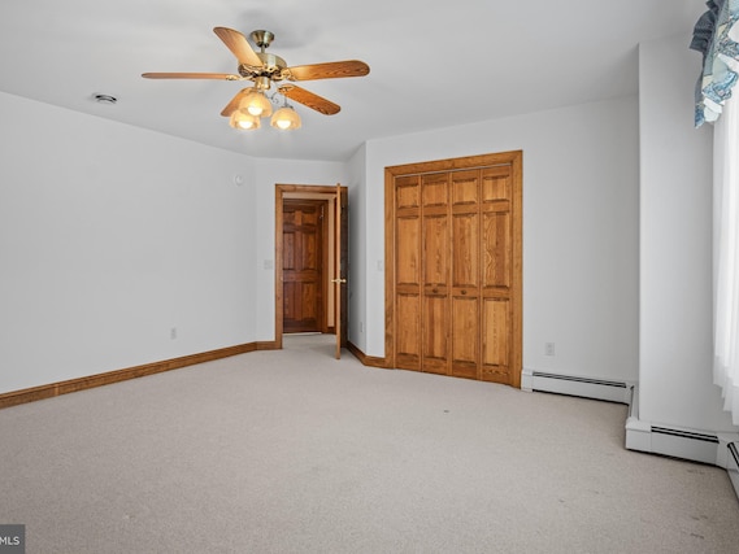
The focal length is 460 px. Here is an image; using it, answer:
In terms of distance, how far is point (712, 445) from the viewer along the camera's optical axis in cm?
263

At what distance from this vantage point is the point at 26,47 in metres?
2.79

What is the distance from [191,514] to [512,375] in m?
3.11

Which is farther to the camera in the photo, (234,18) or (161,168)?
(161,168)

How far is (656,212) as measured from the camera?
9.11ft

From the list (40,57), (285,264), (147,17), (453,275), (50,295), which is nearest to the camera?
(147,17)

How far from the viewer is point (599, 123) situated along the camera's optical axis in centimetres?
394

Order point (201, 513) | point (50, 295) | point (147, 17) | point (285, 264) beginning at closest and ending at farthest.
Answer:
point (201, 513)
point (147, 17)
point (50, 295)
point (285, 264)

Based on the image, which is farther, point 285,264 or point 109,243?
point 285,264

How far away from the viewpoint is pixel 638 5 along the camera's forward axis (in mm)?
2461

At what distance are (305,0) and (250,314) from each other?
4.13 m

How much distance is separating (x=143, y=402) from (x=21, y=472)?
1.26 m

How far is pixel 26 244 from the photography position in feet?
11.9

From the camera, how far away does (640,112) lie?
111 inches

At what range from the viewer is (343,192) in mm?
5885

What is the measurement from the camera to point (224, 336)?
17.9 feet

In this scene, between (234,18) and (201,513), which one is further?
(234,18)

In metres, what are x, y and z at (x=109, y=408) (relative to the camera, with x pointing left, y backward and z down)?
(2.00, -3.46, 1.01)

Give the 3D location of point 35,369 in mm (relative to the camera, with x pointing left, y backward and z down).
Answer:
(2758, -3694, 761)

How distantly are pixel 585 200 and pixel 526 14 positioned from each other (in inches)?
76.2

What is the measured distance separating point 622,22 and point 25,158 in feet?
14.2

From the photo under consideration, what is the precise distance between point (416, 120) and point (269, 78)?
6.45 feet

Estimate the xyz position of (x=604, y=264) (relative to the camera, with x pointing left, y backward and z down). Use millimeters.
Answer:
(-1959, -3939, -109)
